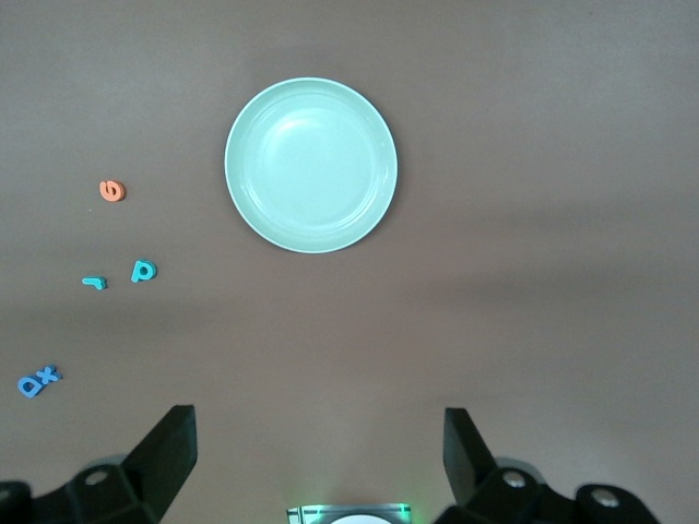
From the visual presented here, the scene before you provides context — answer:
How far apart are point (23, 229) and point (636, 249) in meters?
0.784

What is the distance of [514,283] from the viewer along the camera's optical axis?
54.9 cm

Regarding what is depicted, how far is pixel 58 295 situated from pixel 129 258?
0.391 ft

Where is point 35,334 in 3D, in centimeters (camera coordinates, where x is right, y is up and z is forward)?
(-44.3, -9.9, 58.5)

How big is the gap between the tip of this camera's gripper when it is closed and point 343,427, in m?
0.494

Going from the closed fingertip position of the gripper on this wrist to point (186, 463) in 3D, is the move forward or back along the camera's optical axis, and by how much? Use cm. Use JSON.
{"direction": "back", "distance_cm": 2.1}

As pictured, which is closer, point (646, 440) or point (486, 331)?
point (486, 331)

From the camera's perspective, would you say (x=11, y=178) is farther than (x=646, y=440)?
No

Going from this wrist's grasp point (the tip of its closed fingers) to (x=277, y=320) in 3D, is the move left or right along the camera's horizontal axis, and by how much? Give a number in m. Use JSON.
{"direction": "left", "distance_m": 0.090}

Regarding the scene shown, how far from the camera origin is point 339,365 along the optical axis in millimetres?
591

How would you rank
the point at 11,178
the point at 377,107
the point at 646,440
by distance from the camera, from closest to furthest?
the point at 377,107 < the point at 11,178 < the point at 646,440

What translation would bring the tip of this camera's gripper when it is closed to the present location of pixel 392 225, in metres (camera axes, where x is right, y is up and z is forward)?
(0.061, 0.108, 0.365)

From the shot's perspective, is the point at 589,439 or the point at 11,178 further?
the point at 589,439

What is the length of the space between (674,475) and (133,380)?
0.821 metres

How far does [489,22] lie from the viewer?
458 mm

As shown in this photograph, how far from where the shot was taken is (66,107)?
492mm

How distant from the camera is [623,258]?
0.536 metres

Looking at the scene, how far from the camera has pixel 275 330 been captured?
1.890 ft

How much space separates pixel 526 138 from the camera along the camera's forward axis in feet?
1.621

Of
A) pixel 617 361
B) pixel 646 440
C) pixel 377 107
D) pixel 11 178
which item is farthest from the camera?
pixel 646 440

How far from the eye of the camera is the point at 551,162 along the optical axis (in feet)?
1.646

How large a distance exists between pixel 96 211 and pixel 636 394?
774 mm

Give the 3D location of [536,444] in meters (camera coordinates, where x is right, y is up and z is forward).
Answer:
(0.276, -0.271, 0.627)

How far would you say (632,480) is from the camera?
2.113 ft

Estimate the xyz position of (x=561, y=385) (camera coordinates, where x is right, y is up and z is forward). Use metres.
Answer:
(0.297, -0.173, 0.595)

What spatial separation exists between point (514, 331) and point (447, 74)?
33.9cm

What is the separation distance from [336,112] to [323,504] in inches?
23.20
